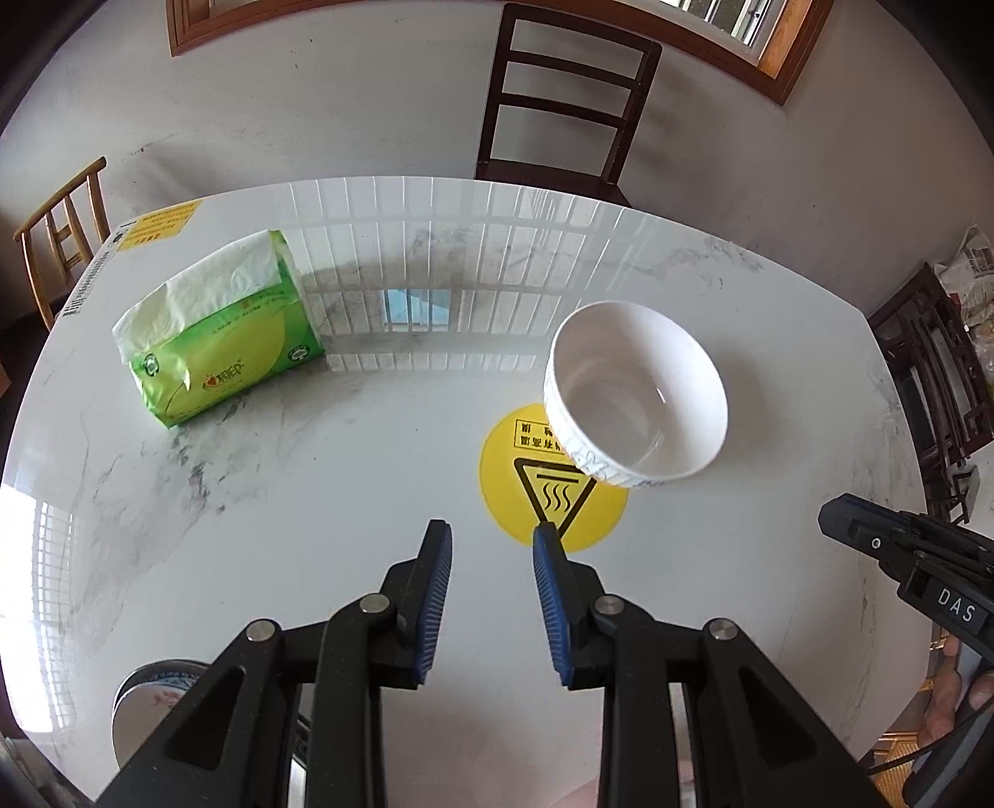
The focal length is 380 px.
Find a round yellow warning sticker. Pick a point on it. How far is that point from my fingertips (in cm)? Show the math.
Where the fingertips would meet: pixel (489, 528), depth ~ 13.1 cm
Round yellow warning sticker: pixel (529, 481), depth ~ 23.2 cm
Forward = object depth - fingertip depth = 23.2 - 13.1 = 10.1 cm
Right of the fingertips ~ 2.5 cm
Down from the fingertips ~ -0.3 cm
Total distance = sqrt(forward**2 + right**2 + down**2) = sqrt(10.1**2 + 2.5**2 + (-0.3)**2) = 10.4 cm
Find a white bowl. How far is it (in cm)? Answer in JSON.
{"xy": [637, 405], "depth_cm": 26.1}
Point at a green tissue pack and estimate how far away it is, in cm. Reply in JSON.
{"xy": [222, 326], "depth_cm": 18.1}
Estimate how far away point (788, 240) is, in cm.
95.5
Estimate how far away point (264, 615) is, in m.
0.175
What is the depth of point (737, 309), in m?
0.340
